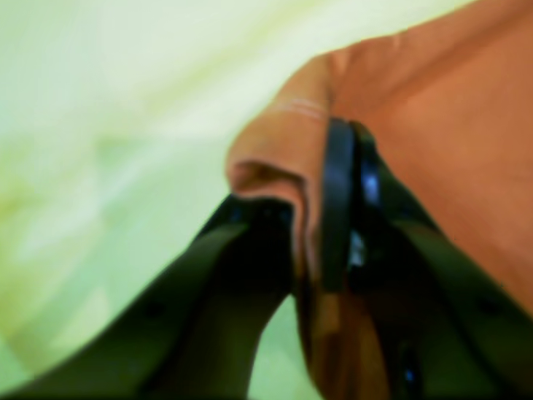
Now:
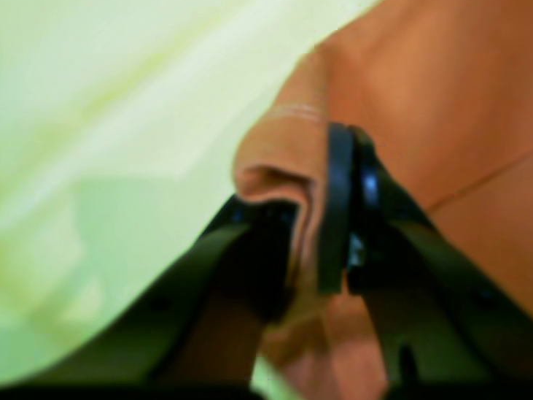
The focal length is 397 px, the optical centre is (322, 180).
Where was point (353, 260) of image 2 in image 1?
on the gripper
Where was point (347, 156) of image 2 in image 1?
on the gripper
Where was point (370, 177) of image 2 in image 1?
on the gripper
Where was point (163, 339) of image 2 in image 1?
on the gripper
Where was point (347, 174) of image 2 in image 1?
on the gripper
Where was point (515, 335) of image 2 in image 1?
on the gripper
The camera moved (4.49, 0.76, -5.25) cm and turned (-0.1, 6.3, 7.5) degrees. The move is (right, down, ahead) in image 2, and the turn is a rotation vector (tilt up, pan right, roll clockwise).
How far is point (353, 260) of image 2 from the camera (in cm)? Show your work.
In image 1: it moves with the camera, so can't triangulate
Depth ≈ 10.4 cm
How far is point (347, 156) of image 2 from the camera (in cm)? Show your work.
In image 1: it moves with the camera, so can't triangulate
Depth ≈ 10.4 cm
